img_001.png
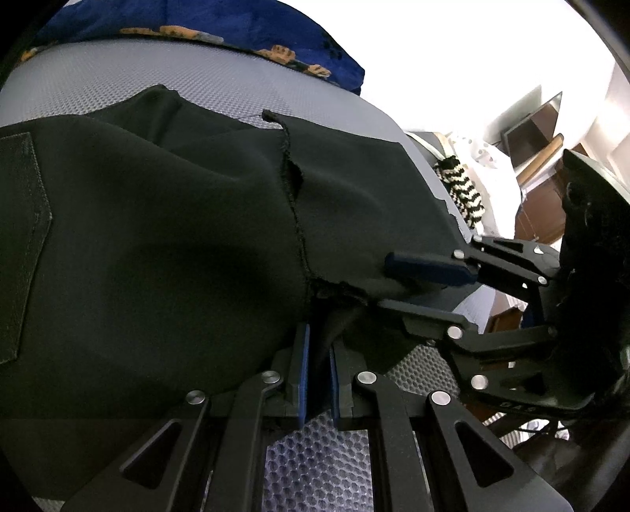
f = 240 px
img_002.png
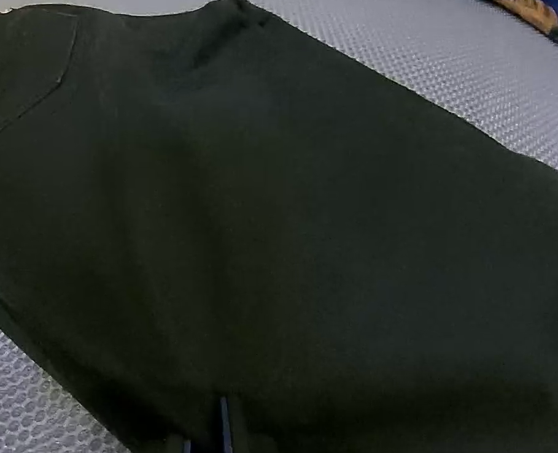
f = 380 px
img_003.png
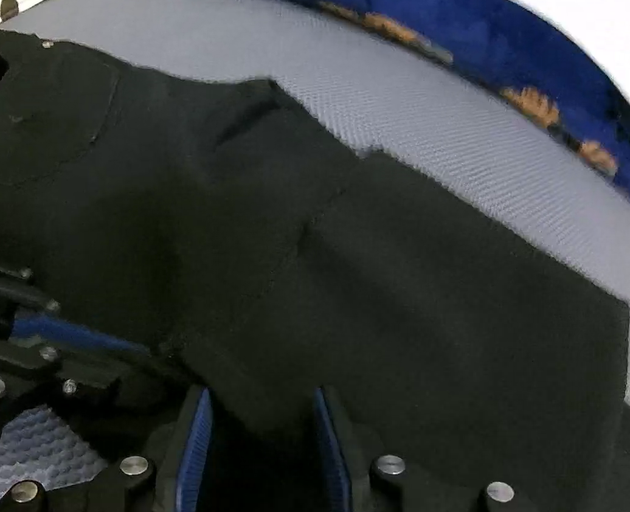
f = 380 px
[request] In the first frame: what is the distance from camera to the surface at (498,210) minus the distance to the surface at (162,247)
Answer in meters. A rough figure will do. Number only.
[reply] 0.77
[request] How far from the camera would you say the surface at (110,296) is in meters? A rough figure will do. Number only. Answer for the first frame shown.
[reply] 0.07
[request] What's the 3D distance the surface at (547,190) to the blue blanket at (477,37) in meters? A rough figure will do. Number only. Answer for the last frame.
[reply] 0.18
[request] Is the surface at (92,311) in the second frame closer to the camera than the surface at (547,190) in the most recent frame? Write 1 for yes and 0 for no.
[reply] 1
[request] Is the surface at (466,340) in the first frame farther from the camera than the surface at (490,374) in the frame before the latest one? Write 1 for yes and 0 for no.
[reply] 0
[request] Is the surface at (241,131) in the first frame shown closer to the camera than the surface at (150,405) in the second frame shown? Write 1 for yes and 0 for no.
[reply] 0
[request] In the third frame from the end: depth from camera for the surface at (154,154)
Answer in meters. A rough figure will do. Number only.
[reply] 0.09
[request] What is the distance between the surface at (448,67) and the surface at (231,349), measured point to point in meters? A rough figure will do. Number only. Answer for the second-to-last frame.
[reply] 0.23
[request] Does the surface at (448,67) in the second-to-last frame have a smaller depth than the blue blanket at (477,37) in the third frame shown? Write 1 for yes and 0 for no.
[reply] 1
